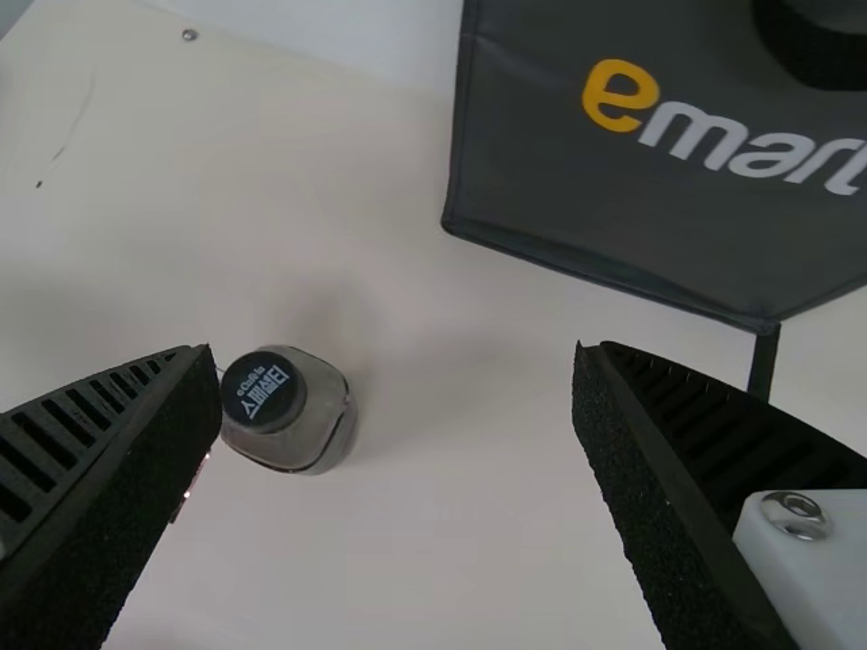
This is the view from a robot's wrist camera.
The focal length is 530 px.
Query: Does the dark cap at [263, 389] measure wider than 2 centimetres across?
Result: Yep.
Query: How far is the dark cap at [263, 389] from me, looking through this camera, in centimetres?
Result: It's about 25.9 centimetres away.
